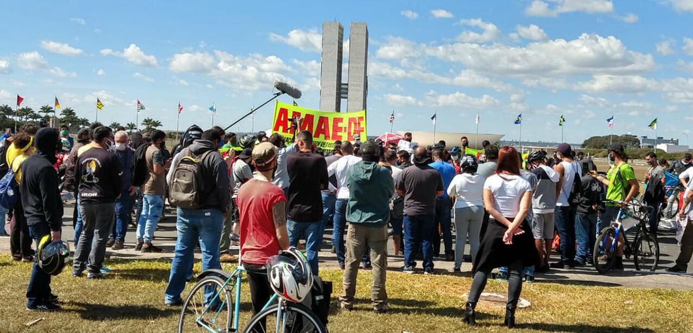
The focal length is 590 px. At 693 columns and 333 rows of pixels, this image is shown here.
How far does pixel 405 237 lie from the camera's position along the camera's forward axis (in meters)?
8.54

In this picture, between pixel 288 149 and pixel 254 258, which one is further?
pixel 288 149

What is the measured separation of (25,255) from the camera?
8258 millimetres

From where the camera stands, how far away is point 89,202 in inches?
283

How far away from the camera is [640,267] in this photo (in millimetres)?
9945

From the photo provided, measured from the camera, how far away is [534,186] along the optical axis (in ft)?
26.5

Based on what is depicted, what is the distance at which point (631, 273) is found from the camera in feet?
30.6

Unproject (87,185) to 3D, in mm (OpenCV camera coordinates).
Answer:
(-3148, 233, 7211)

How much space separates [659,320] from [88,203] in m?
6.79

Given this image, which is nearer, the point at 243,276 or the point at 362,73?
the point at 243,276

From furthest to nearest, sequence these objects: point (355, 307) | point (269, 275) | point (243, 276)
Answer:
point (243, 276)
point (355, 307)
point (269, 275)

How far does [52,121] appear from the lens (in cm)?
2553

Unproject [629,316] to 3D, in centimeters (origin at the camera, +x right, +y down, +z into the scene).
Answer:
(323, 171, 677)

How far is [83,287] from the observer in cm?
714

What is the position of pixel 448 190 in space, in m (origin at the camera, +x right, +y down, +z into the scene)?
(1.47, 0.34, 8.55)

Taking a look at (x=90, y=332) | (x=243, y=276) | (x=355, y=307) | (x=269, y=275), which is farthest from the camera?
(x=243, y=276)

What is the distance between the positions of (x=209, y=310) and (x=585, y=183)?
22.1ft

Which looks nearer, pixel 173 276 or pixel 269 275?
pixel 269 275

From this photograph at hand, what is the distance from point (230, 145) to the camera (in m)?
11.5

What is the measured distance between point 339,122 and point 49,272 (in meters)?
9.22

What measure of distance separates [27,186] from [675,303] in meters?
7.61

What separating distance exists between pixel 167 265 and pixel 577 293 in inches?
221

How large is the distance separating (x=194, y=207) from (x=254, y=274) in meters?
1.70
